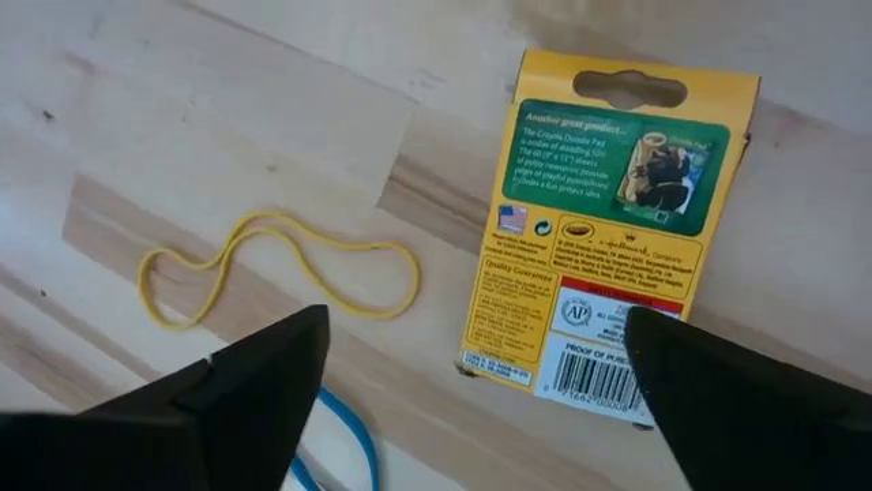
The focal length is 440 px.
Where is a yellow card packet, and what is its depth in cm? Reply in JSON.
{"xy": [608, 224], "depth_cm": 14.0}
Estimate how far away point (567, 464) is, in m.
0.169
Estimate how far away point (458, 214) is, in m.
0.167
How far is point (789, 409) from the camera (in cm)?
6.2
